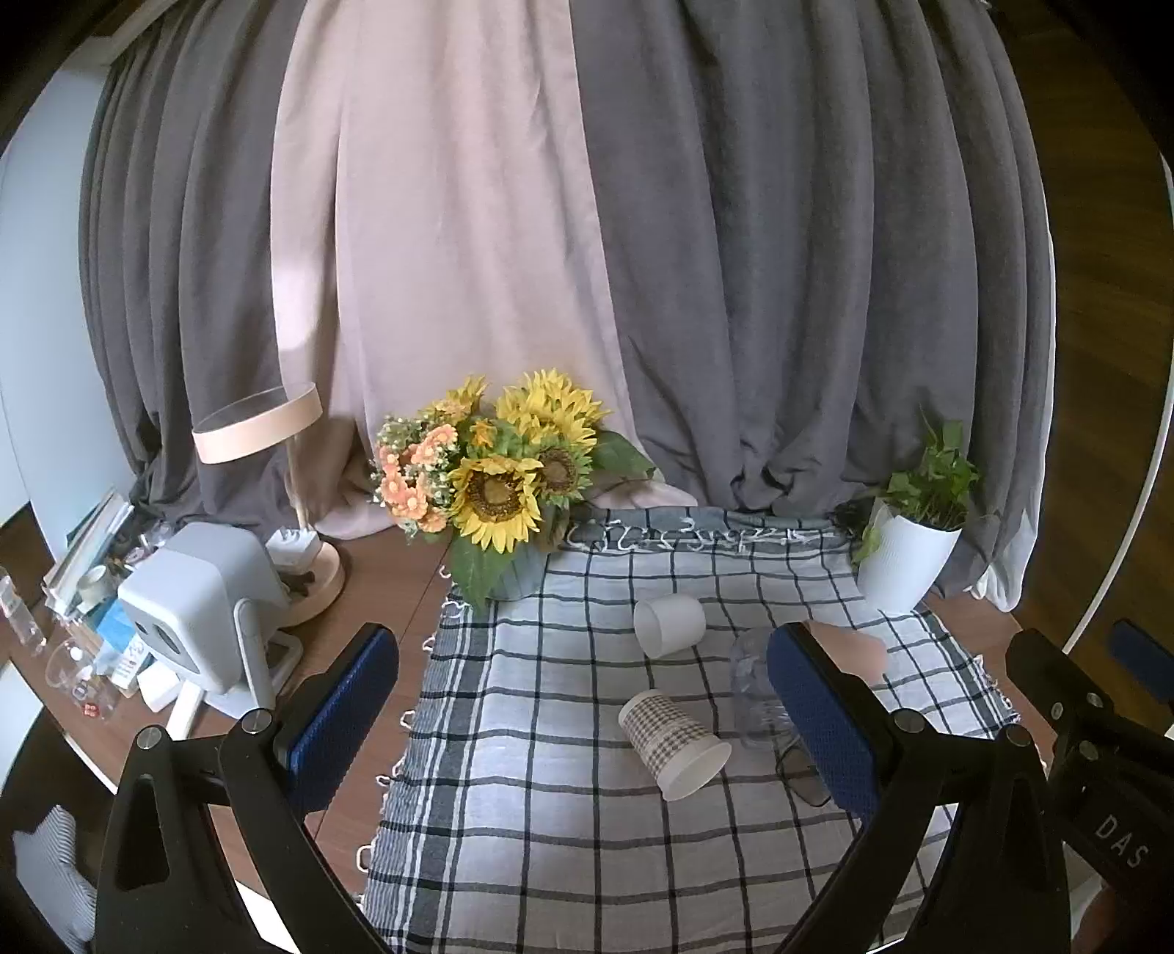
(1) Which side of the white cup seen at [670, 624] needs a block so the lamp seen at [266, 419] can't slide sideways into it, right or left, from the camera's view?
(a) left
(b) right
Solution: (a) left
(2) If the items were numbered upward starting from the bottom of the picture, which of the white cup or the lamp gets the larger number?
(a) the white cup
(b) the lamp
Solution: (b) the lamp
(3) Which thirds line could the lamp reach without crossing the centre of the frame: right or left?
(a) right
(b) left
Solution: (b) left
